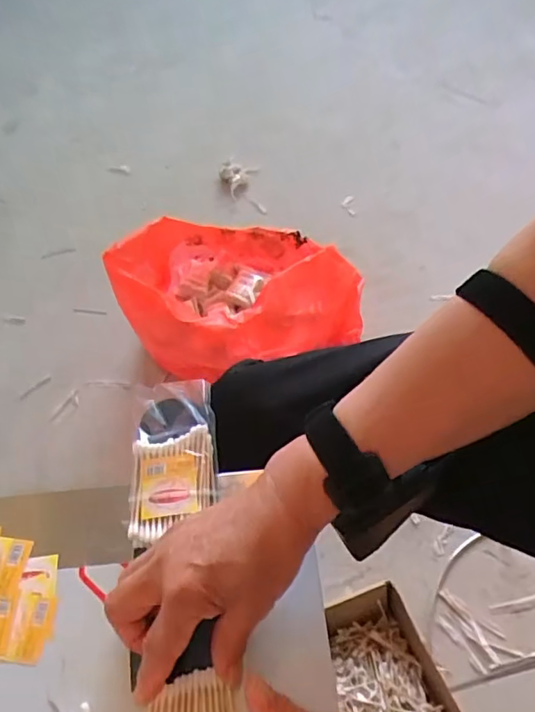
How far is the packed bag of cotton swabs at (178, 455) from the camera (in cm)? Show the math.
Endpoints: (160, 384), (154, 541)
Real span ≈ 12.0 cm
Span in the image = √((160 − 154)² + (541 − 384)²) = 157 px
Focal length ≈ 550 px
Depth = focal length × real span / span in the image = 550 × 12.0 / 157 = 42.0 cm
